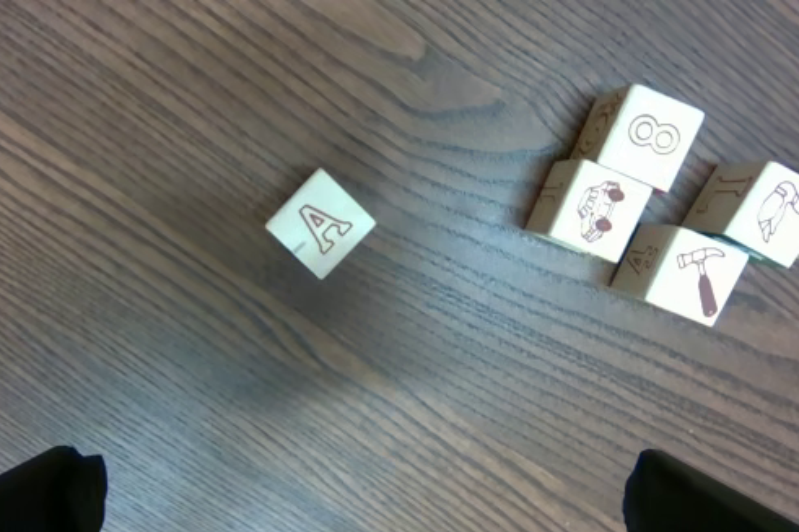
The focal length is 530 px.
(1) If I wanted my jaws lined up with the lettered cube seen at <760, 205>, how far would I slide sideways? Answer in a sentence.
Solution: The side-to-side move that centers the gripper on the lettered cube seen at <760, 205> is 15.4cm to the right.
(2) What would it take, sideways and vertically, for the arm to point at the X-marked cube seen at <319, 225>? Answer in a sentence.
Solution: Relative to where the gripper currently aims, the X-marked cube seen at <319, 225> lies 0.9cm to the left and 1.0cm up.
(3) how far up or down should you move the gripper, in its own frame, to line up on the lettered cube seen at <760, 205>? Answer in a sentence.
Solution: To line the gripper up with the lettered cube seen at <760, 205> in its own frame, it must move 1.7cm up.
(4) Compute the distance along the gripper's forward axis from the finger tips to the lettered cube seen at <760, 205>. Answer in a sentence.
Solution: Projected onto the approach axis, the distance from the fingertips to the lettered cube seen at <760, 205> comes to 11.8cm.
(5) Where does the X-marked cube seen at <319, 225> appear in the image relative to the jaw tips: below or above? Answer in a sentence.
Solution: The X-marked cube seen at <319, 225> appears above the jaw tips in the image.
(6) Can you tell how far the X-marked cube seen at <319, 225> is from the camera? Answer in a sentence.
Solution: The X-marked cube seen at <319, 225> lies at roughly 19.4cm from the camera.
